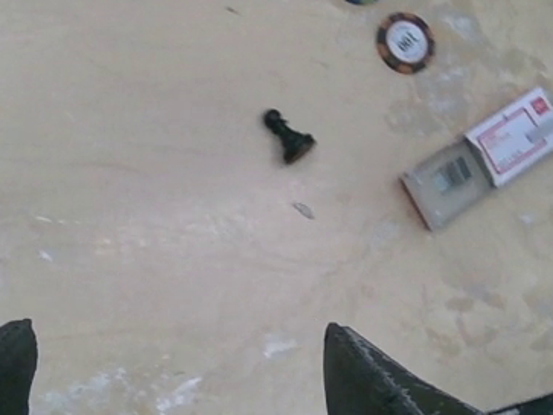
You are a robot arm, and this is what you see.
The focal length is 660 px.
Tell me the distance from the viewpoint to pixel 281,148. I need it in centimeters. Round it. 39cm from the camera.
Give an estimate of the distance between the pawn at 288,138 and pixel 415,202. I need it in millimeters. approx 89mm
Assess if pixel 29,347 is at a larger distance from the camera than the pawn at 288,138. No
